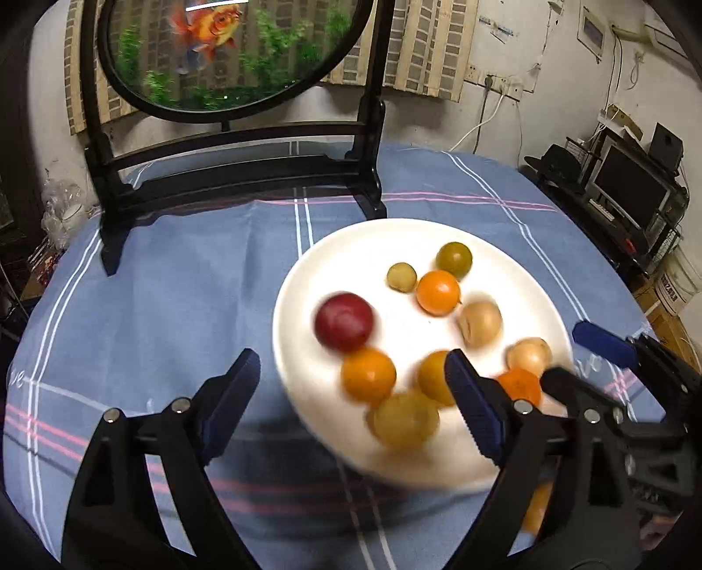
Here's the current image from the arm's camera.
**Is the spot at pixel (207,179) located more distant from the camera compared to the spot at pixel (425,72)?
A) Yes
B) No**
B

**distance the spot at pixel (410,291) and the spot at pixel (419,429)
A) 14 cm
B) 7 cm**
A

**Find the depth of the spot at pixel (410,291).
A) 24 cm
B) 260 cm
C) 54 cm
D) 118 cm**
A

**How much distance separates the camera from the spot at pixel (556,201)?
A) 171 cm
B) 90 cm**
B

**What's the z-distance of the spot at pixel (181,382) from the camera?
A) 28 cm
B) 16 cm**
B

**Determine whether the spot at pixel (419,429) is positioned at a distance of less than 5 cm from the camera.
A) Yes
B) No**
B

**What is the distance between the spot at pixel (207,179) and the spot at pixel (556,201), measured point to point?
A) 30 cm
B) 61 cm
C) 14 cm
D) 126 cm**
D

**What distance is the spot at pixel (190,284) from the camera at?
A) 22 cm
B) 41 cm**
A

